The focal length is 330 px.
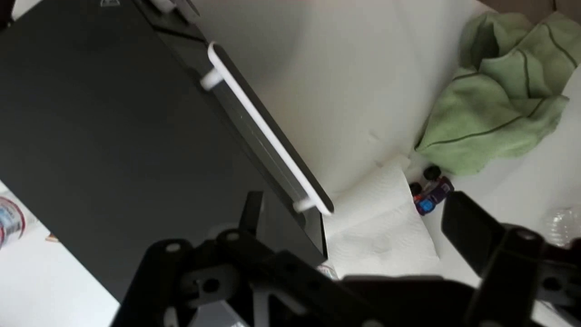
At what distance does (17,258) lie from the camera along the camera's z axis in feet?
1.58

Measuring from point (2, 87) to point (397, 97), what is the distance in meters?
0.48

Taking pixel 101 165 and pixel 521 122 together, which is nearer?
pixel 101 165

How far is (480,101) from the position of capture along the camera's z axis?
1.544 ft

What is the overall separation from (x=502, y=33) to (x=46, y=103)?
0.56m

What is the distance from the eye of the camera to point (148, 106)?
0.31 meters

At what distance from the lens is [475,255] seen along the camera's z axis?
13.4cm

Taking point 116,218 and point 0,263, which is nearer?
point 116,218

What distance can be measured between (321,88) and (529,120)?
0.29m

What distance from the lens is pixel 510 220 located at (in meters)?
0.57

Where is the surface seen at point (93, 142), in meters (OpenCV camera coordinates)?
(-0.189, -0.021, 0.317)

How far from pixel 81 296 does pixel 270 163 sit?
0.39 meters

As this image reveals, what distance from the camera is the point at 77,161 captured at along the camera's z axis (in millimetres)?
319

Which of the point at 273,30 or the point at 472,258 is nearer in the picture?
the point at 472,258

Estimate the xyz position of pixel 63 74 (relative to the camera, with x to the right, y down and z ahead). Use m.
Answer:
(-0.208, -0.083, 0.303)

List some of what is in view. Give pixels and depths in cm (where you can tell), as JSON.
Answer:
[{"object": "bottle label", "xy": [327, 271]}, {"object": "paper towel sheet", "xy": [381, 232], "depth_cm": 55.5}]

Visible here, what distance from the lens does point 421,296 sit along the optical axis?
8.9cm

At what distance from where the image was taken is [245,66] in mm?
502
